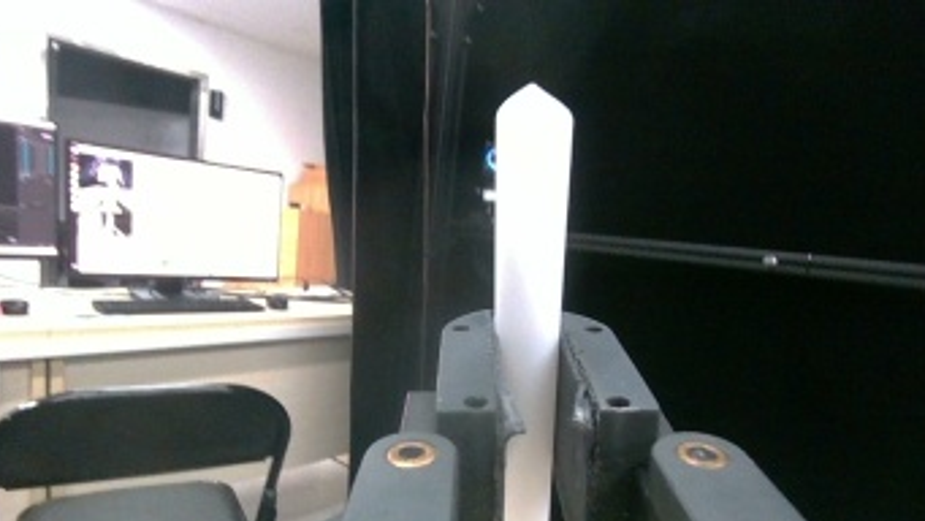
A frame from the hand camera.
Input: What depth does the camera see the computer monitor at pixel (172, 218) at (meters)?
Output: 1.719 meters
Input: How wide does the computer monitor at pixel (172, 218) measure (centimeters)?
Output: 38.9 centimeters
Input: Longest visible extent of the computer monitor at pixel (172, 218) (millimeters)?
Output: 602 millimeters
